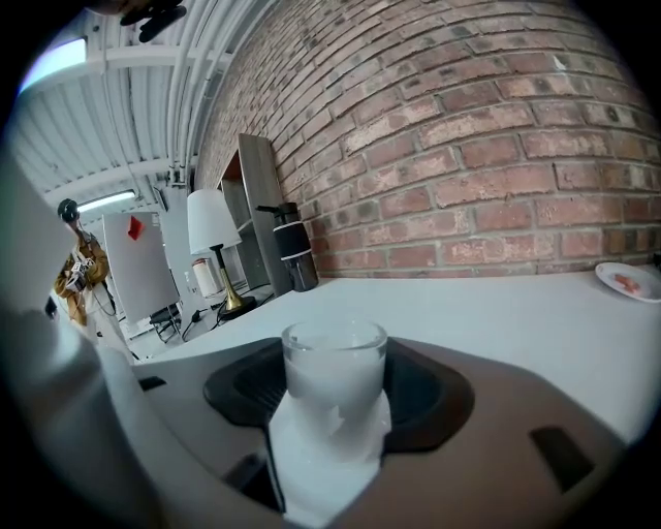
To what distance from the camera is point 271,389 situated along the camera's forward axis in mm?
67

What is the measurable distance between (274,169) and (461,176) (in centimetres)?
56.9

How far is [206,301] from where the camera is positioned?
639 millimetres

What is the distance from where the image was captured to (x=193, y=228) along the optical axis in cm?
32.9

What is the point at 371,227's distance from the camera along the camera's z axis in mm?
358

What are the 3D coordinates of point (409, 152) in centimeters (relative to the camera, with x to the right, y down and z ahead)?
(14.8, -21.6, 25.0)

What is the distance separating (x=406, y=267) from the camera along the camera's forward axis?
329 mm

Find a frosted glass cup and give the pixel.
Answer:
(333, 363)

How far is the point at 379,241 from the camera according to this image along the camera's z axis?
35.4cm

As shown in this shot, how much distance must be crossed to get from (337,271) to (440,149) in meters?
0.392

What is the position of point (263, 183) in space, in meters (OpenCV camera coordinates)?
(-0.239, -0.274, 0.479)

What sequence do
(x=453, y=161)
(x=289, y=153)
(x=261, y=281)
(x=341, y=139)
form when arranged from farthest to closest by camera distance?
(x=261, y=281) → (x=289, y=153) → (x=341, y=139) → (x=453, y=161)

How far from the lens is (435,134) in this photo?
0.208m

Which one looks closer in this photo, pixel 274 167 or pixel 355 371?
pixel 355 371

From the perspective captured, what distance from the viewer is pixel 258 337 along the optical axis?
237 millimetres

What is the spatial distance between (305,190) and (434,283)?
1.420 feet

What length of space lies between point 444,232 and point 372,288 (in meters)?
0.186

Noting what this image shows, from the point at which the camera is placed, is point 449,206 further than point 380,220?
No
